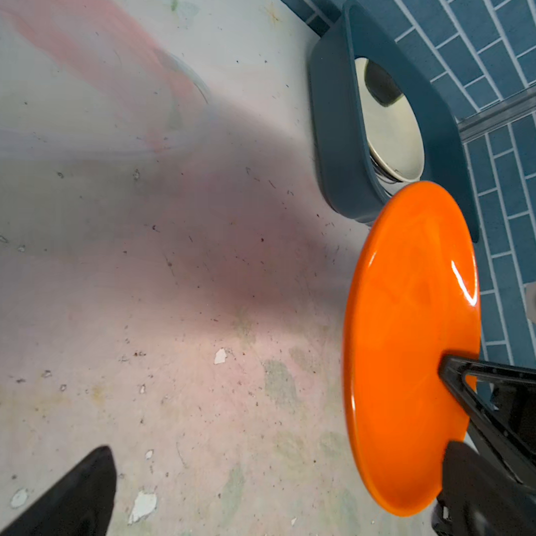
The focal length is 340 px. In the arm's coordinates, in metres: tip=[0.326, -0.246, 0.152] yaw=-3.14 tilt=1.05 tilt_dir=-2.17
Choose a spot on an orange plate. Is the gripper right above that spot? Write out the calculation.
Orange plate: at (412, 320)
Going straight down, the gripper lands at: (97, 426)
Error right in the image ~ 0.110 m
Error up in the image ~ 0.051 m
Image right, in the arm's axes = (cos(yaw), sin(yaw)) = (cos(-3.14), sin(-3.14)) = (-1.000, -0.002)
Image up, in the arm's axes = (-sin(yaw), cos(yaw)) = (0.002, -1.000)
Move = error right * image right + error up * image up = 0.110 * (-1.000, -0.002) + 0.051 * (0.002, -1.000) = (-0.110, -0.051) m
Target = tip + move = (0.326, -0.246) + (-0.110, -0.051) = (0.216, -0.297) m
Distance to move = sqrt((-0.110)**2 + (-0.051)**2) = 0.121 m
Lined up (within 0.02 m)? 0.121 >= 0.02, so no
